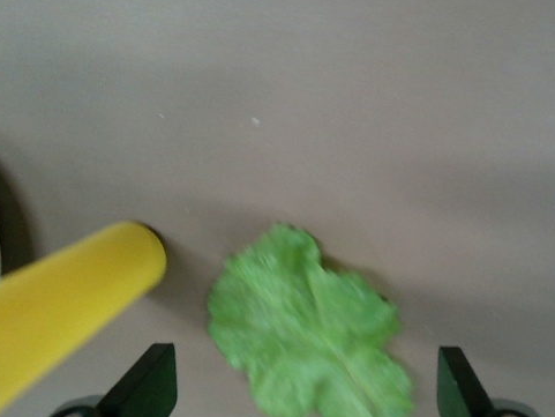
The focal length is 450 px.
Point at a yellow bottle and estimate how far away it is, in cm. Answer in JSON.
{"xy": [38, 313], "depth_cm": 19.1}
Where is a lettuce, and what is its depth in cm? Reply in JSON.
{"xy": [305, 327], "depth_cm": 28.1}
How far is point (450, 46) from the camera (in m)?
0.25
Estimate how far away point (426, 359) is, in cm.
29.3
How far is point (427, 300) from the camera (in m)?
0.28
